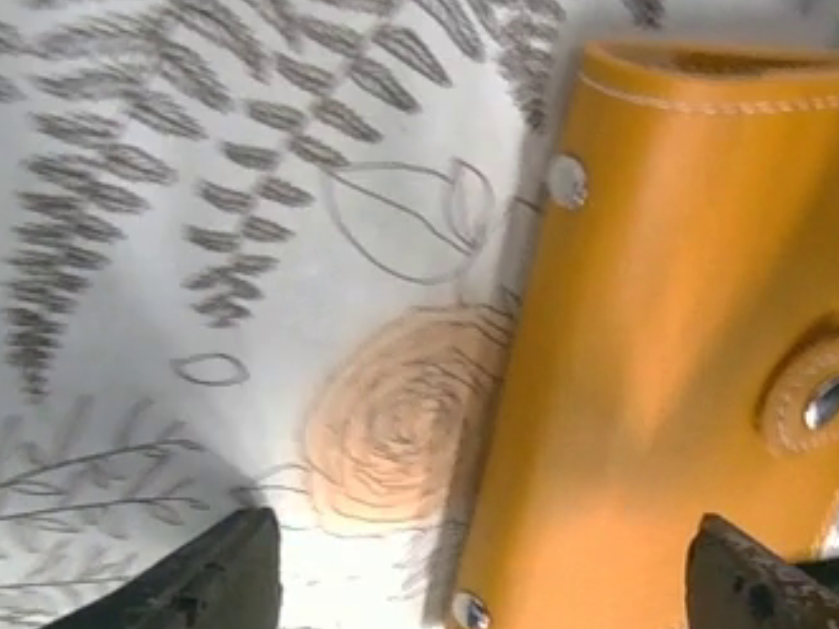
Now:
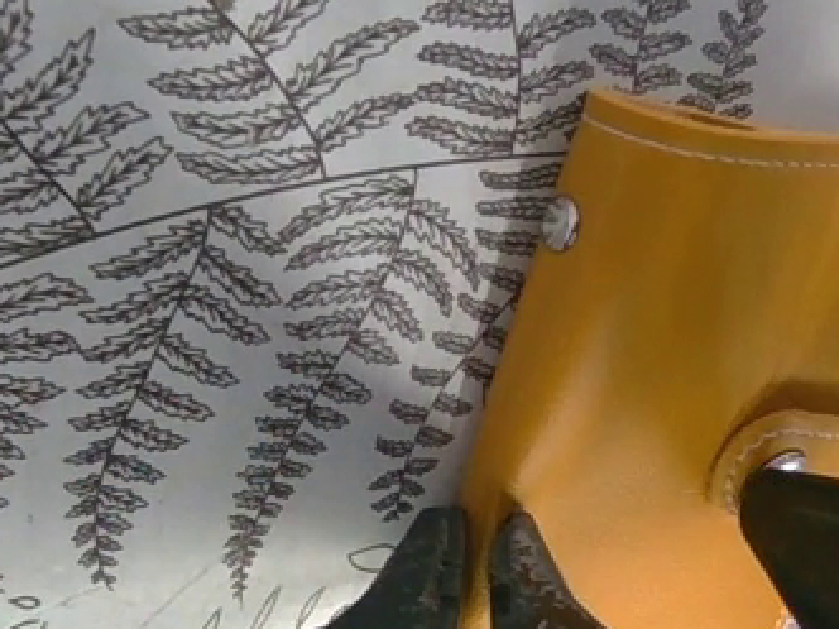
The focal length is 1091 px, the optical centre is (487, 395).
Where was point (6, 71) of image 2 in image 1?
out of view
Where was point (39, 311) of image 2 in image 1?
out of view
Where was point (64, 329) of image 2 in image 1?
out of view
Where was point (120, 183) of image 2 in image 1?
out of view
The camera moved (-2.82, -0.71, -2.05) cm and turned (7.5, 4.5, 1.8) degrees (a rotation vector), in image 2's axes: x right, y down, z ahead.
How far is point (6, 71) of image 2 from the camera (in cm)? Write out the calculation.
Same point in image 1: out of view, so can't triangulate
Estimated depth ≈ 9.2 cm
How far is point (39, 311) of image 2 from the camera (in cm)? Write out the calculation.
Same point in image 1: out of view, so can't triangulate
Estimated depth ≈ 10.4 cm
